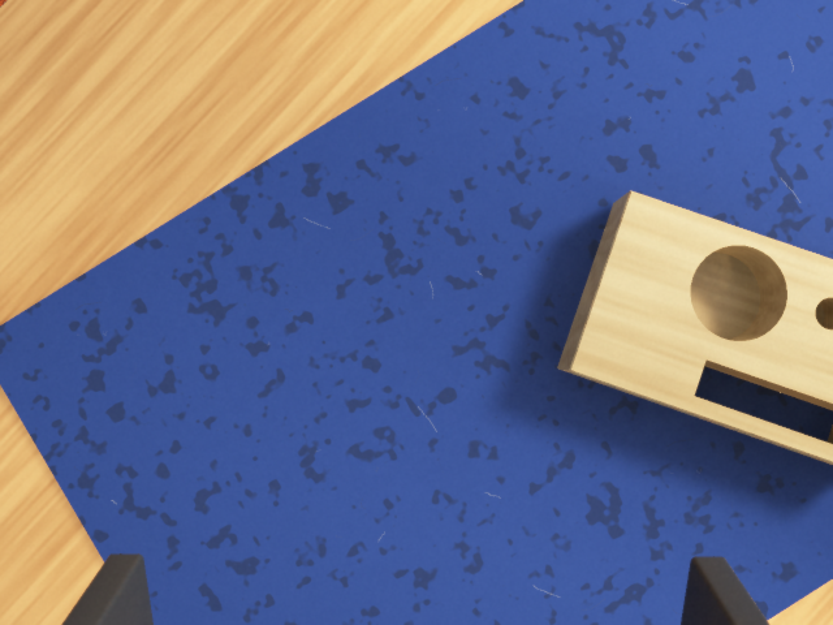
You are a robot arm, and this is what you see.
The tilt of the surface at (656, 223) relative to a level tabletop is 0°.
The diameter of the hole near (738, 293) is 3.2 centimetres.
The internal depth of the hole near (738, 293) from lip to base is 1.8 centimetres.
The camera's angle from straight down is 3°.
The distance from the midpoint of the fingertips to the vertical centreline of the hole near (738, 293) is 11.7 centimetres.
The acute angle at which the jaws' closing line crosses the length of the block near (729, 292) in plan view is 19°.
